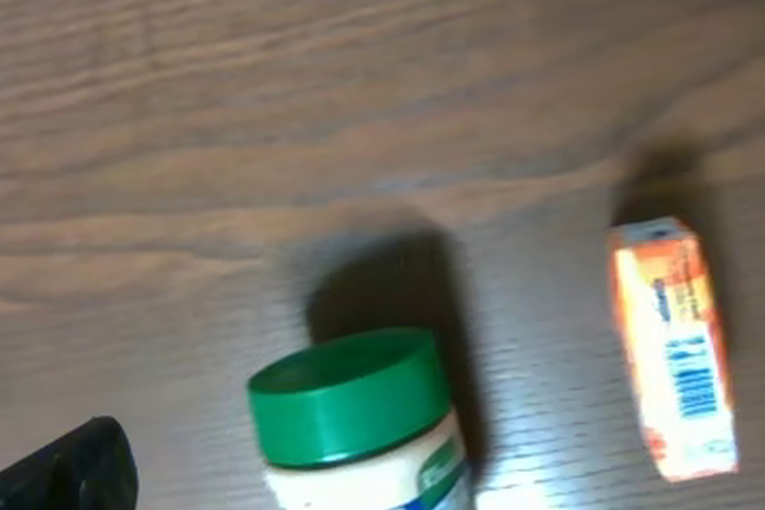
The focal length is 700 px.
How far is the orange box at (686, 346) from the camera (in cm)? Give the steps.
Actual size ≈ 2.9 cm
Edge pixels: (625, 360), (721, 338)
Size in pixels = √((721 − 625)² + (360 − 338)²) = 98 px
Depth = focal length × actual size ÷ size in pixels = 700 × 2.9 ÷ 98 = 20.7 cm
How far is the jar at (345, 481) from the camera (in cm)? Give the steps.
Actual size ≈ 5.9 cm
Edge pixels: (277, 499), (462, 452)
Size in pixels = √((462 − 277)² + (499 − 452)²) = 191 px
Depth = focal length × actual size ÷ size in pixels = 700 × 5.9 ÷ 191 = 21.6 cm
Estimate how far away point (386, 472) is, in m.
0.21
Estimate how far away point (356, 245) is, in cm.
26.8
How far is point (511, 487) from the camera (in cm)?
27.0
